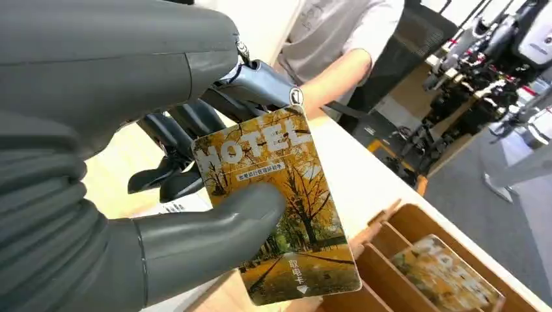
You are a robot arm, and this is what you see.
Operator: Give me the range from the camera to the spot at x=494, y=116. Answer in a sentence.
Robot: It's roughly 158.0 cm from the lens.
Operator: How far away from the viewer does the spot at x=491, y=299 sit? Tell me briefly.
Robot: Maybe 18.0 cm.
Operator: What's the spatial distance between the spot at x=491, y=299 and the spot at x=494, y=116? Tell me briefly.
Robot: 179.5 cm
